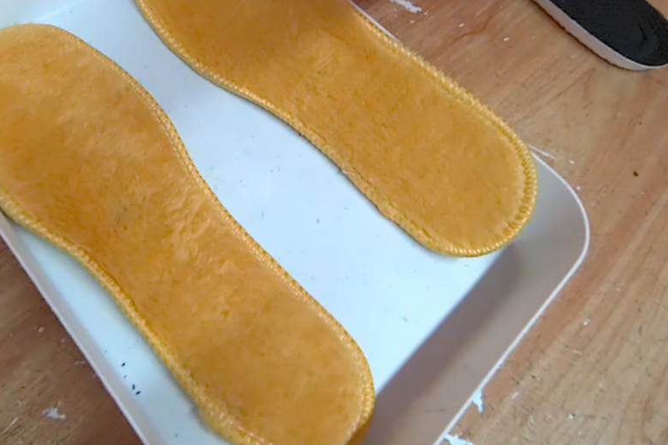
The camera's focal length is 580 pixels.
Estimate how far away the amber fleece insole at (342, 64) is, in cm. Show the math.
Actual span ≈ 6.4 cm
Edge pixels: (293, 128), (374, 24)
Apparent span = √((374 - 293)² + (128 - 24)²) = 132 px
Distance = focal length × actual span / apparent span = 580 × 6.4 / 132 = 28.1 cm
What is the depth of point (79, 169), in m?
0.24
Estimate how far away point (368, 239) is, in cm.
25.8
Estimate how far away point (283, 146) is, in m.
0.28
